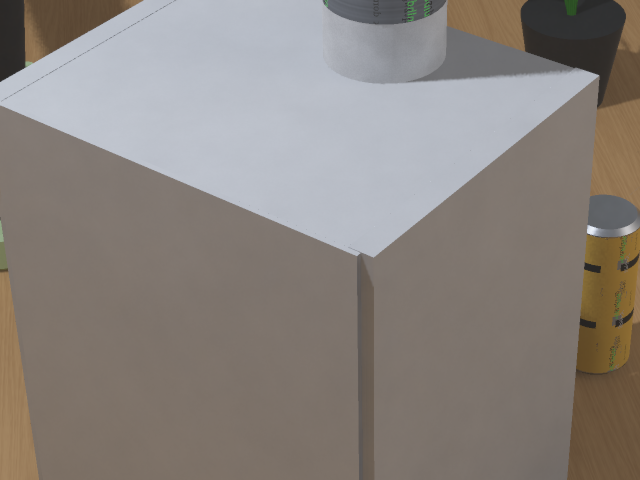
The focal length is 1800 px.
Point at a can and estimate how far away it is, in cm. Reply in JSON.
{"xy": [608, 284], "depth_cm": 130.6}
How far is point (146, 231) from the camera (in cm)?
103.4
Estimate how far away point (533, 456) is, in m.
1.201
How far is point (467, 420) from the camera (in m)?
1.094
